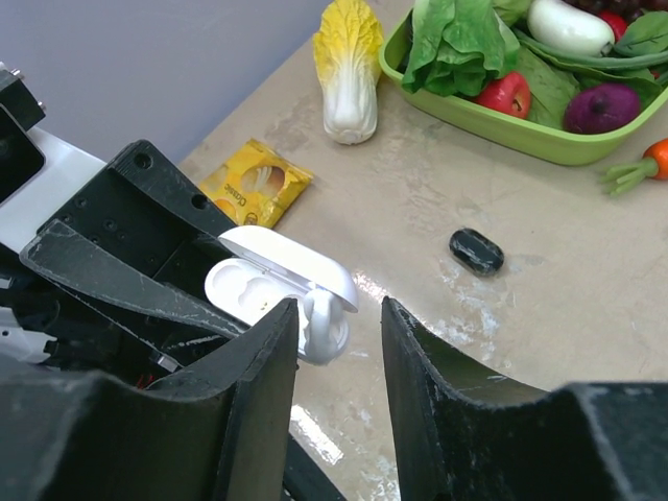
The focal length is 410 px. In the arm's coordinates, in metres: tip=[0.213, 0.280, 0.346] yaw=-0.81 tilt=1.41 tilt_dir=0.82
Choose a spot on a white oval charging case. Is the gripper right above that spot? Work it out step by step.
White oval charging case: at (275, 268)
Spot straight below the gripper: (344, 313)
Offset right in the picture ≈ -0.028 m
Offset up in the picture ≈ 0.020 m
Picture right, in the arm's axes = (cos(yaw), sin(yaw)) = (cos(-0.81), sin(-0.81)) = (0.689, -0.724)
Picture up, in the arm's axes = (-sin(yaw), cos(yaw)) = (0.724, 0.689)
Move = offset right × picture right + offset up × picture up = -0.028 × (0.689, -0.724) + 0.020 × (0.724, 0.689) = (-0.005, 0.034) m
Target = tip + move = (0.213, 0.280) + (-0.005, 0.034) = (0.208, 0.314) m
Length of the move = √((-0.005)² + 0.034²) = 0.034 m
Lined up (within 0.02 m)? 0.034 ≥ 0.02, so no
